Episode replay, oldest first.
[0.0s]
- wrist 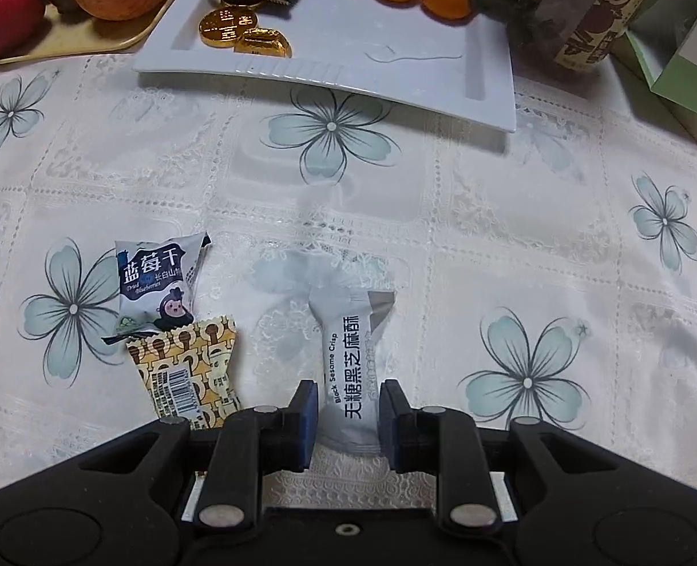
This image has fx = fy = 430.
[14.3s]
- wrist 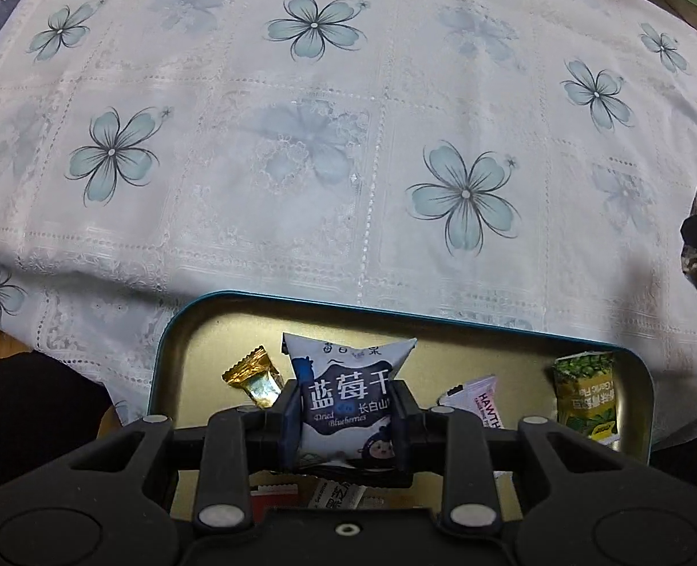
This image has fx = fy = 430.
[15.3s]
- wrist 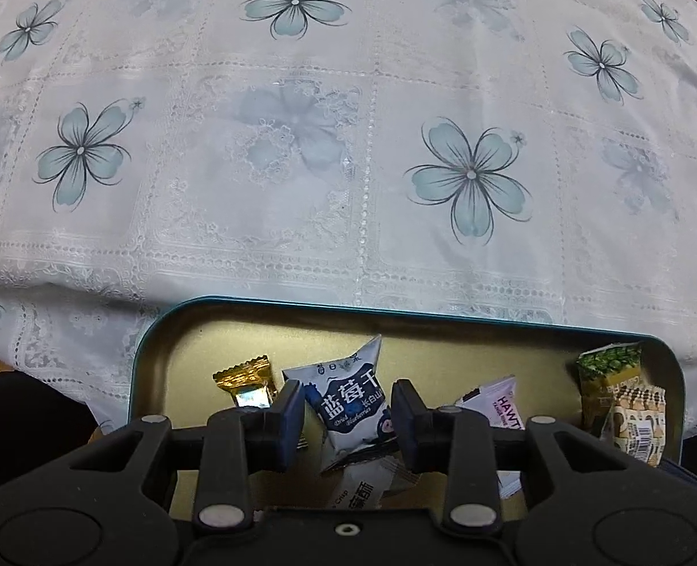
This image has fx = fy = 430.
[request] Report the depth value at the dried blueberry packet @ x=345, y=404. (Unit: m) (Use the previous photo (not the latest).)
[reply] 0.143 m.
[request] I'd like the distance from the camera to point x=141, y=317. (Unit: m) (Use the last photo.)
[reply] 0.254 m.
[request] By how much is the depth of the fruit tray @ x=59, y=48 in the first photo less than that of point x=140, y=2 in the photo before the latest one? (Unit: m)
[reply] 0.047 m.
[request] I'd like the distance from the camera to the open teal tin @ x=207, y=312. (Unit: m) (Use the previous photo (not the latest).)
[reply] 0.234 m.
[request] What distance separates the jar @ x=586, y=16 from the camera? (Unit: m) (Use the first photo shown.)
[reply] 0.215 m.
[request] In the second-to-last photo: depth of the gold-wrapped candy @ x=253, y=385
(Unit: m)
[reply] 0.225 m.
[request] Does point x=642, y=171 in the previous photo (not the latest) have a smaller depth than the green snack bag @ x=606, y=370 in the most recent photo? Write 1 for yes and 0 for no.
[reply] 0
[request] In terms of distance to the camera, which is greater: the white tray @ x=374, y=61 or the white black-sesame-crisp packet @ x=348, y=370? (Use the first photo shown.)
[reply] The white tray.
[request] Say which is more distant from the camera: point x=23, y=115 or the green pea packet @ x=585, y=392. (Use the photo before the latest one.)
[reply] Point x=23, y=115.
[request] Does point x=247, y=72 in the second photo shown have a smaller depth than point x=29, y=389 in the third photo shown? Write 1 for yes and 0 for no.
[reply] 0
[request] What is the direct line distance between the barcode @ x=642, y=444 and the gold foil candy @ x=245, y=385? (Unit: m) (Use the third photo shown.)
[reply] 0.189 m.
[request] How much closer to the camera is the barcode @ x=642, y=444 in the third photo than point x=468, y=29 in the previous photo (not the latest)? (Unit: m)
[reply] 0.160 m.
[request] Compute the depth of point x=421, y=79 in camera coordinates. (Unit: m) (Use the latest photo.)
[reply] 0.256 m.
